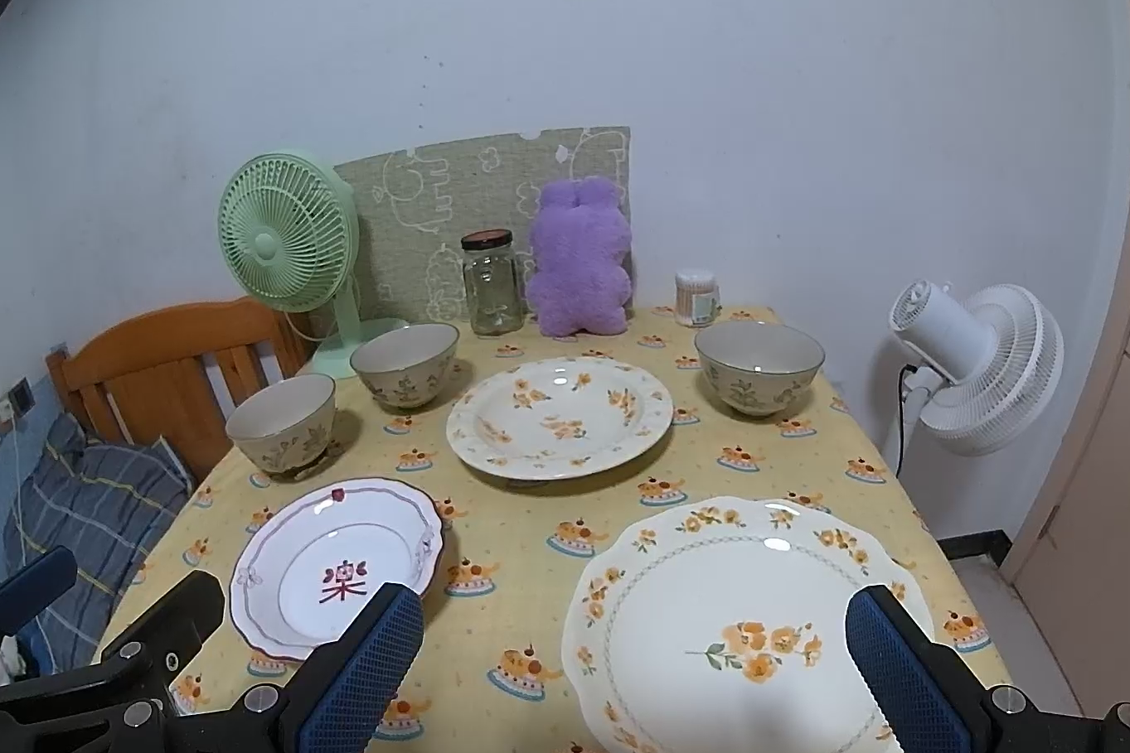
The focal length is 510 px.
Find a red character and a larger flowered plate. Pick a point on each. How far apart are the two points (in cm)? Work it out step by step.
Red character: at (345, 572), depth ~ 32.3 cm
Larger flowered plate: at (560, 417), depth ~ 49.0 cm
Gap in the image plane ~ 18.5 cm
Depth gap = 49.0 - 32.3 = 16.7 cm
Distance = sqrt(gap in the image plane**2 + depth gap**2) = sqrt(18.5**2 + 16.7**2) = 24.9 cm
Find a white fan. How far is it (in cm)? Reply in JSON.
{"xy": [982, 364], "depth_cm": 60.3}
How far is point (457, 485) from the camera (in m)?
0.414
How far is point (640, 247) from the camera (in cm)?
70.9
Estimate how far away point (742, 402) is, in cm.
45.6
